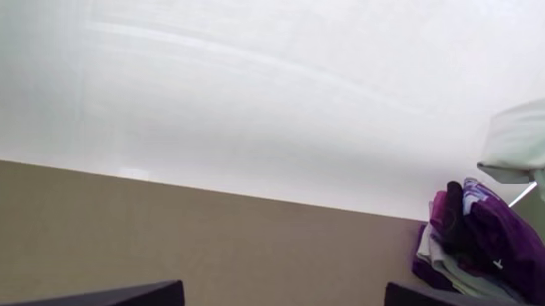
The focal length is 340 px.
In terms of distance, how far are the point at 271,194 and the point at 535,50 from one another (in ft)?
2.143

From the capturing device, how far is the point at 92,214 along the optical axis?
1.473 feet

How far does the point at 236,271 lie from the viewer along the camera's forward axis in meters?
0.482

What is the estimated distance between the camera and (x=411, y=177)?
0.785 m

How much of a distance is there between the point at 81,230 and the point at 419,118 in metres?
0.628

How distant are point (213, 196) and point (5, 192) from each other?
13.77 inches

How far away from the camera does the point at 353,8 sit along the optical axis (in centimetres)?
45.1

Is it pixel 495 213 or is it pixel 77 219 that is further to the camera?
pixel 495 213

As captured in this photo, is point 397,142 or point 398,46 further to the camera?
point 397,142

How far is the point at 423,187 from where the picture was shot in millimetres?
823

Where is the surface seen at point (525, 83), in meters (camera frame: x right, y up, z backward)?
(0.556, 0.179, -0.603)

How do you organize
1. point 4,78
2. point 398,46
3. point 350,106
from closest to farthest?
1. point 4,78
2. point 398,46
3. point 350,106

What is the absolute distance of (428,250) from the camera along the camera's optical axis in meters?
0.620

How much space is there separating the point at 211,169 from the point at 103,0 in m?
0.371

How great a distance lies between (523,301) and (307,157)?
570 millimetres

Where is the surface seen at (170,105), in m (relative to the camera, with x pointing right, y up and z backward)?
(-0.160, 0.078, -0.520)

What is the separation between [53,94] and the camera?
1.454ft

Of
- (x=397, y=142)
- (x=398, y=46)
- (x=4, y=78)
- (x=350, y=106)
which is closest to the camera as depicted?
(x=4, y=78)

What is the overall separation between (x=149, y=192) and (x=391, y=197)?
58.1cm

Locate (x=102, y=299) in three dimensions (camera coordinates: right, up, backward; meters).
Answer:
(-0.039, -0.032, -0.066)

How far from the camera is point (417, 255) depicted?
0.630m

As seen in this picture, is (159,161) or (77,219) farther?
(159,161)

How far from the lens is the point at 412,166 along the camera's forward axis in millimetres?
754
